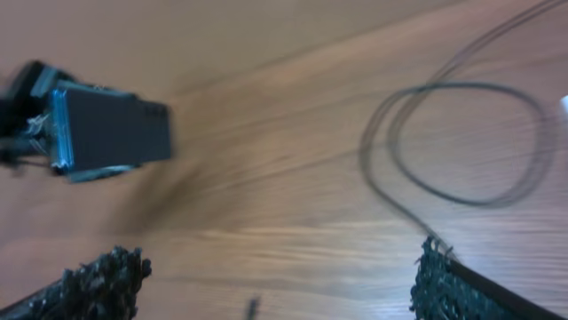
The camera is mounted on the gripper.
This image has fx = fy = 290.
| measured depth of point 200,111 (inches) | 27.0 |
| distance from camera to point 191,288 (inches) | 17.5 |
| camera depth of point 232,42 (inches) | 24.3 |
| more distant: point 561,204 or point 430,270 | point 561,204 |
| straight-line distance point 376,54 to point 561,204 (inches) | 13.5 |
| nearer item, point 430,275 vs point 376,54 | point 430,275 |
